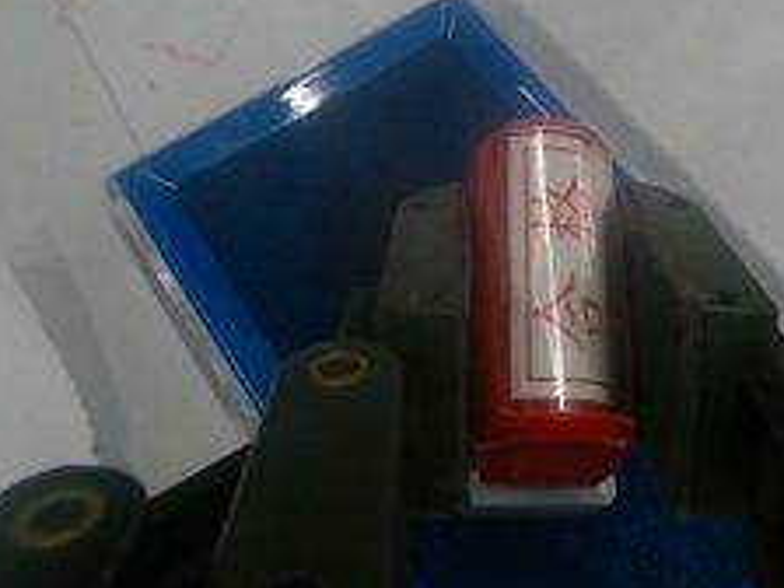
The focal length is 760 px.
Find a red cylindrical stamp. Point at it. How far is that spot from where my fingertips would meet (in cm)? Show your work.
Where the fingertips would meet: at (534, 264), depth ≈ 11.2 cm
Red cylindrical stamp: at (551, 425), depth ≈ 8.3 cm
Forward = object depth − fingertip depth = 8.3 − 11.2 = -2.9 cm
Right of the fingertips ≈ 0.0 cm
Down from the fingertips ≈ 1.5 cm
Total distance = √(forward² + right² + down²) = √((-2.9)² + 0.0² + 1.5²) = 3.3 cm
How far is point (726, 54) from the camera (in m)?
0.18
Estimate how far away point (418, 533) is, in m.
0.12
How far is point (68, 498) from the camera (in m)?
0.06
